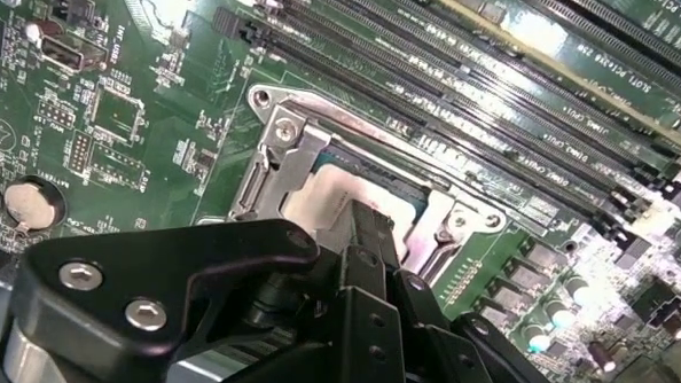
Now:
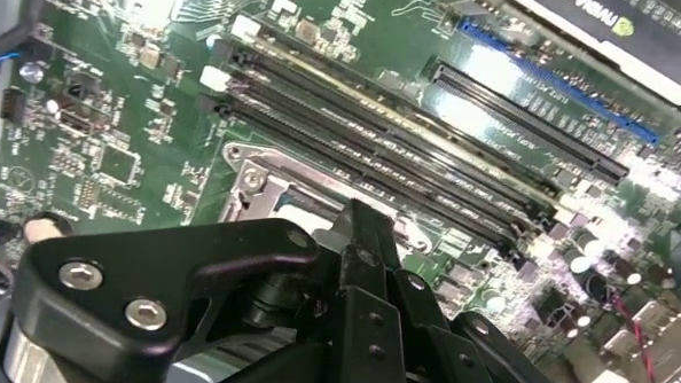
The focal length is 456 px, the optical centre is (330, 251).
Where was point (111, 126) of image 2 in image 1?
[109, 65]
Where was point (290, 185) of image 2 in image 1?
[332, 138]
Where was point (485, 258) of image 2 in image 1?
[572, 238]
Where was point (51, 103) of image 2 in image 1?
[31, 28]
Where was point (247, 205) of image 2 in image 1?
[276, 167]
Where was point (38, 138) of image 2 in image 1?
[19, 80]
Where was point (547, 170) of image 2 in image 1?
[664, 121]
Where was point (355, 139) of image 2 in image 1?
[418, 79]
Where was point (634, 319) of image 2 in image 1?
out of view
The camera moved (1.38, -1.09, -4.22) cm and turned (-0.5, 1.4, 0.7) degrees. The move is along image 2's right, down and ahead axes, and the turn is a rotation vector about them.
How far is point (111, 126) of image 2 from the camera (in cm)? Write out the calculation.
Same point in image 1: (109, 65)
Lens distortion: small
Corrected for the turn = (109, 65) rotated by (0.5, -1.4, -0.7) degrees = (92, 61)
Shift in y = 61 - 126 = -65 px
Pixels from centre = 61 - 251 = -190 px
Depth = (focal length · move down - pixels from centre · move ahead) / shift = (456 · (-1.09) - (-190) · (-4.22)) / (-65) = (-497.04 - 801.8) / (-65) = -1298.84 / (-65) = 20.0 cm
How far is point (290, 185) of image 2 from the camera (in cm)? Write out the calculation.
Same point in image 1: (332, 138)
Lens distortion: small
Corrected for the turn = (332, 138) rotated by (0.5, -1.4, -0.7) degrees = (319, 134)
Shift in y = 134 - 185 = -51 px
Pixels from centre = 134 - 251 = -117 px
Depth = (focal length · move down - pixels from centre · move ahead) / shift = (456 · (-1.09) - (-117) · (-4.22)) / (-51) = (-497.04 - 493.74) / (-51) = -990.78 / (-51) = 19.4 cm
